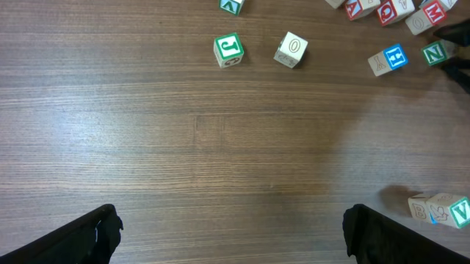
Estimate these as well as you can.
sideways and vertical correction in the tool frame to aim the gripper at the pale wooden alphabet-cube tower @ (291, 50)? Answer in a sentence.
The in-plane displacement from the gripper axis to the pale wooden alphabet-cube tower @ (291, 50) amounts to 7.1 centimetres right and 3.3 centimetres up.
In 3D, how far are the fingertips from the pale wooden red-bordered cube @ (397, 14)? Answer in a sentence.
The Euclidean distance from the gripper fingertips to the pale wooden red-bordered cube @ (397, 14) is 38.6 centimetres.
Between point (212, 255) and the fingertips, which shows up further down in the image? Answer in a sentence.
In the image, point (212, 255) appears further down.
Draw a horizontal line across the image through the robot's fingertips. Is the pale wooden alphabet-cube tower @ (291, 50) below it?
No.
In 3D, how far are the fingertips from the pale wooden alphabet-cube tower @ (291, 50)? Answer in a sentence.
The Euclidean distance from the gripper fingertips to the pale wooden alphabet-cube tower @ (291, 50) is 26.3 centimetres.
